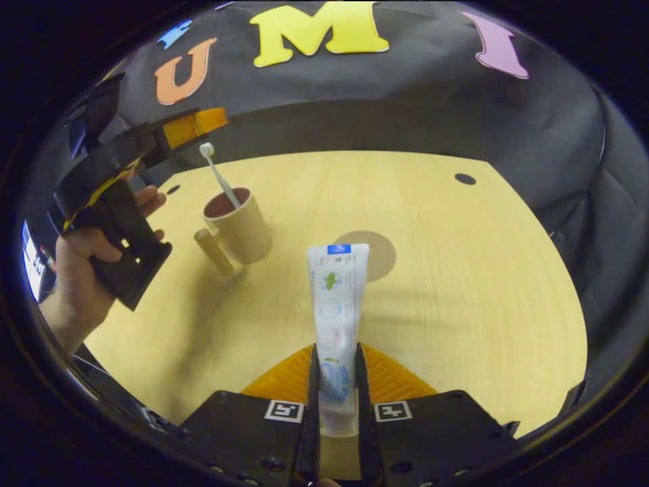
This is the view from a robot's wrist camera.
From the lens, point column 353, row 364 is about 0.112 m away.
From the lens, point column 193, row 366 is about 0.195 m away.
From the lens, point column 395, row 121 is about 0.463 m away.
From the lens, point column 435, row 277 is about 0.250 m away.
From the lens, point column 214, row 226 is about 0.251 m away.
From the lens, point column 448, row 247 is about 0.282 m away.
